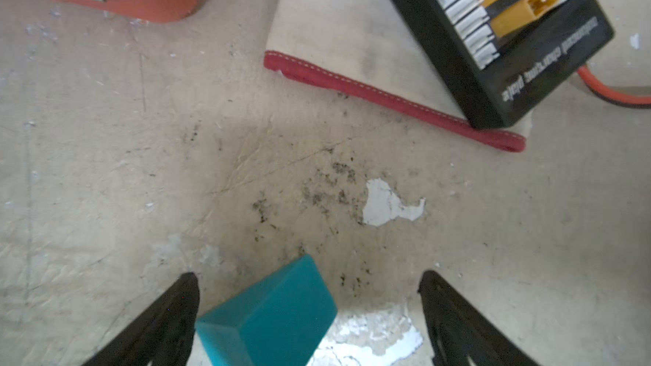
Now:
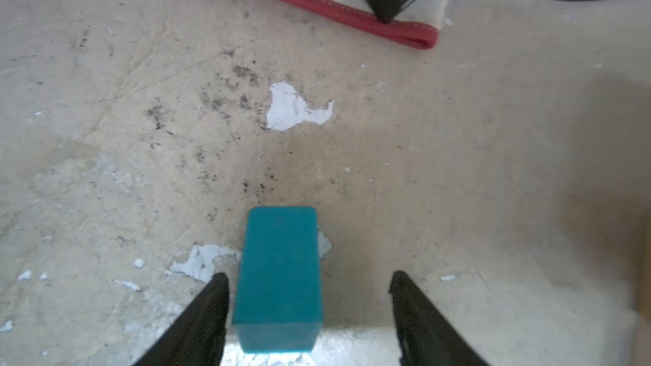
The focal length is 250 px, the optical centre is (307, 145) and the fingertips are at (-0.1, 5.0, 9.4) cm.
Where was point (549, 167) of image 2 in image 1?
[623, 265]
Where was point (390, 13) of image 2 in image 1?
[487, 125]
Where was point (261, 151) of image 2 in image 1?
[357, 245]
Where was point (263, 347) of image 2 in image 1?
out of view
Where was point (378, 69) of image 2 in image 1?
[465, 168]
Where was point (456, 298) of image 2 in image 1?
out of view
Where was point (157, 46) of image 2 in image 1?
[262, 142]
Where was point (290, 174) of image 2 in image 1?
[384, 269]
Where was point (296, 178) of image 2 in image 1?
[389, 272]
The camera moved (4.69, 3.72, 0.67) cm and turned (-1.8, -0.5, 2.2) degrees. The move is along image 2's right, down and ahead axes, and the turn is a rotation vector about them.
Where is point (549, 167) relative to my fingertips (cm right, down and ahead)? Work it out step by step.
Same point in image 1: (623, 265)
Lens distortion: small
Corrected for the turn = (623, 265) rotated by (1.8, 0.5, -2.2) degrees = (629, 245)
Disparity in x = 629 - 549 = 80 px
Pixels from centre = 629 - 307 = 322 px
Depth = (focal length · move right - pixels from centre · move ahead) / disparity = (250 · 4.69 - 322 · 0.67) / 80 = (1172.5 - 215.74) / 80 = 956.76 / 80 = 12.0 cm
Right of the camera = (x - centre x) · depth / focal length = (549 - 307) · 12.0 / 250 = 11.6 cm
Down from the camera = (y - centre y) · depth / focal length = (167 - 145) · 12.0 / 250 = 1.1 cm
From the fingertips = (right, down, depth) - fingertips = (11.6, 1.1, 12.0) - (-0.1, 5.0, 9.4) = (11.7, -3.9, 2.6) cm
Is that point where the fingertips would close? no
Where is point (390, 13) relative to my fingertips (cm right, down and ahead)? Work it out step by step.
Same point in image 1: (487, 125)
Lens distortion: small
Corrected for the turn = (487, 125) rotated by (1.8, 0.5, -2.2) degrees = (490, 110)
Disparity in x = 490 - 390 = 100 px
Pixels from centre = 490 - 307 = 183 px
Depth = (focal length · move right - pixels from centre · move ahead) / disparity = (250 · 4.69 - 183 · 0.67) / 100 = (1172.5 - 122.61) / 100 = 1049.89 / 100 = 10.5 cm
Right of the camera ≈ 3.5 cm
Down from the camera ≈ -5.2 cm
From the fingertips = (right, down, depth) - fingertips = (3.5, -5.2, 10.5) - (-0.1, 5.0, 9.4) = (3.6, -10.2, 1.1) cm
Is that point where the fingertips would close? no
